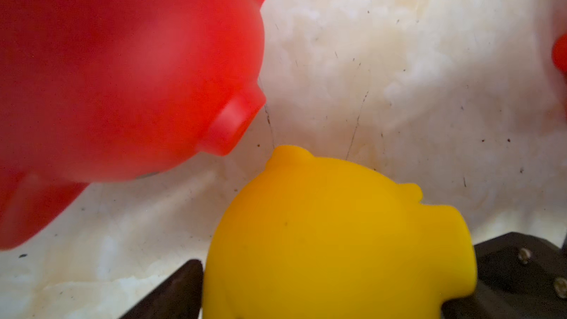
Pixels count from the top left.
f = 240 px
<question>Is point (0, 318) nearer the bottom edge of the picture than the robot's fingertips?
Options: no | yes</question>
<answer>yes</answer>
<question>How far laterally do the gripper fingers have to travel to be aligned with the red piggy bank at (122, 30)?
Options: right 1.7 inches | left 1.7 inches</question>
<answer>left 1.7 inches</answer>
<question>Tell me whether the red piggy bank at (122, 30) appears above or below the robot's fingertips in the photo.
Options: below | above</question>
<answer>above</answer>
